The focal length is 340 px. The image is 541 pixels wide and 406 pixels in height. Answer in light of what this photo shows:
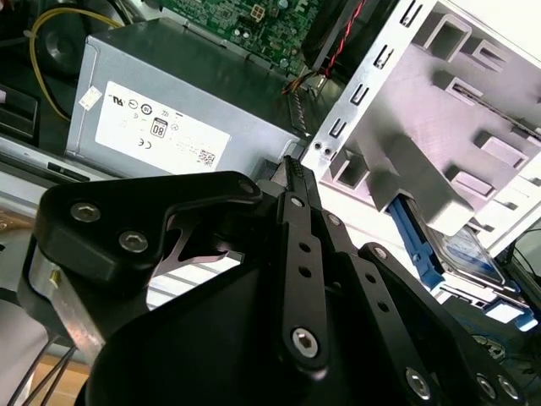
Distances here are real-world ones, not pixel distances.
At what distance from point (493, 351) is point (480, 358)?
2345mm

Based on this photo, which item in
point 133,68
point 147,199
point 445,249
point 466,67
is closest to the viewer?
point 147,199

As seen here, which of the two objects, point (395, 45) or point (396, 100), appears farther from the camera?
point (396, 100)

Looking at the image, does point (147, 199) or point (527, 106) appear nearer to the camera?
point (147, 199)

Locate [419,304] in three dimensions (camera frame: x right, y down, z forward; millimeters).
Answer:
(45, 31, 99)

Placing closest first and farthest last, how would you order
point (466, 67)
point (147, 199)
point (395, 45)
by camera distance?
point (147, 199), point (395, 45), point (466, 67)

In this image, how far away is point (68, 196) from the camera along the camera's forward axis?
0.077 meters

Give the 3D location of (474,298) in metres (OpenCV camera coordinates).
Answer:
(0.181, 0.086, 0.293)

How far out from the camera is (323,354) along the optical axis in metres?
0.063

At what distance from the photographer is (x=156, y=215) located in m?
0.085

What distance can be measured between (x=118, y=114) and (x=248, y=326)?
178 millimetres

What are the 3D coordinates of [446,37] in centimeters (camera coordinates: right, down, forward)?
(15.7, -14.4, 29.2)

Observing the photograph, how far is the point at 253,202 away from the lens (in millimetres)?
111

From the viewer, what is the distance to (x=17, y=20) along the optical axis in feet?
0.946

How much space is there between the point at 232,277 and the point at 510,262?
137.9cm

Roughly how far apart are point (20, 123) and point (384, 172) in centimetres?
34.5

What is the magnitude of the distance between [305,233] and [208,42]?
0.270m

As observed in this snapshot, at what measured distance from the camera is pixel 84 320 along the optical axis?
0.225 feet

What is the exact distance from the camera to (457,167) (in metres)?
0.384

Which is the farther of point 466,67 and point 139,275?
point 466,67

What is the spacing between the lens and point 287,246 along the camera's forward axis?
3.54 inches

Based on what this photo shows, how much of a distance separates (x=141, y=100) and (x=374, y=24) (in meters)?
0.137

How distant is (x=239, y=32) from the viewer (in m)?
0.303
